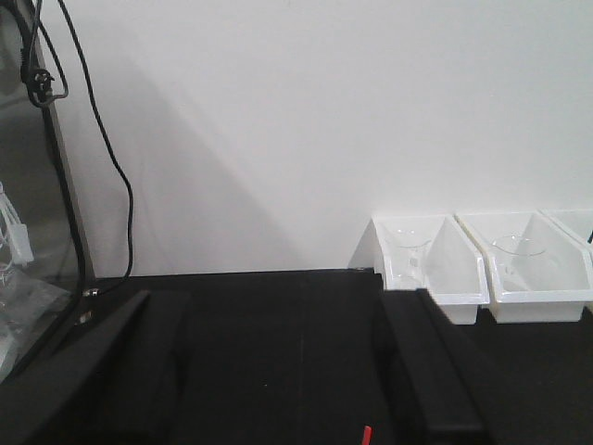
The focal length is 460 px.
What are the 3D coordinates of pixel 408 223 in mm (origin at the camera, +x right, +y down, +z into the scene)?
(242, 42, 908)

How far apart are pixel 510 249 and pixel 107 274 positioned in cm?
81.2

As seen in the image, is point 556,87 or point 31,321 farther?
point 556,87

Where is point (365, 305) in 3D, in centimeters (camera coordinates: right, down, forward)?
(14.2, 18.4, 81.9)

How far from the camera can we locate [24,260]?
2.230 ft

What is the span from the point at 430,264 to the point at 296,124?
1.234ft

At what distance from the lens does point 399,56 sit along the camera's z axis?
2.670 ft

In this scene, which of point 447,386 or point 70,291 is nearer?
point 447,386

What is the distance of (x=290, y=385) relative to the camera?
2.120 feet

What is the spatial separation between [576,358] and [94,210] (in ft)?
2.902

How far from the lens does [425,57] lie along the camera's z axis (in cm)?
81.2

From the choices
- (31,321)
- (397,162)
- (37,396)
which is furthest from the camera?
(397,162)

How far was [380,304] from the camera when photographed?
0.107 metres

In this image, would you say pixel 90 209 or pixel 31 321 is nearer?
pixel 31 321

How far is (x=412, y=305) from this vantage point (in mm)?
104

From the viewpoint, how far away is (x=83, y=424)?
0.234ft

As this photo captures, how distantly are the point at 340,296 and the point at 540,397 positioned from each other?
1.168 feet

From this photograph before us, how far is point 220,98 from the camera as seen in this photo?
2.818 ft

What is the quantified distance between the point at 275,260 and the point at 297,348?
268 millimetres

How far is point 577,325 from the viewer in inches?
28.45

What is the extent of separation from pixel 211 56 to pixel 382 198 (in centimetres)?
42.3

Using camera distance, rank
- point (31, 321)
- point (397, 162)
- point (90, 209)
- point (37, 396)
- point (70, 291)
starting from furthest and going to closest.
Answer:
1. point (90, 209)
2. point (397, 162)
3. point (70, 291)
4. point (31, 321)
5. point (37, 396)

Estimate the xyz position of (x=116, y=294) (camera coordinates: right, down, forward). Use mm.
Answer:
(-346, 186, 935)
